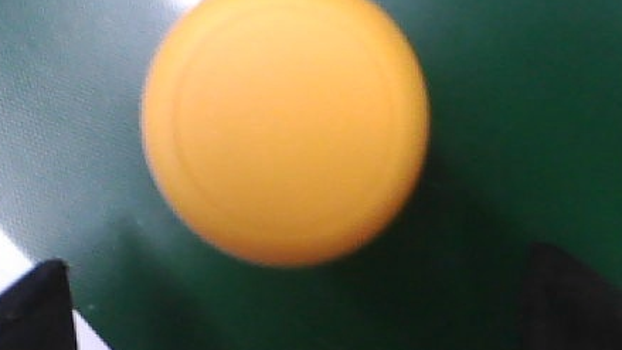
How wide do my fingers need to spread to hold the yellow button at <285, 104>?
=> 4.7 cm
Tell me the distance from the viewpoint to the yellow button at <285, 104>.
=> 10.9 cm
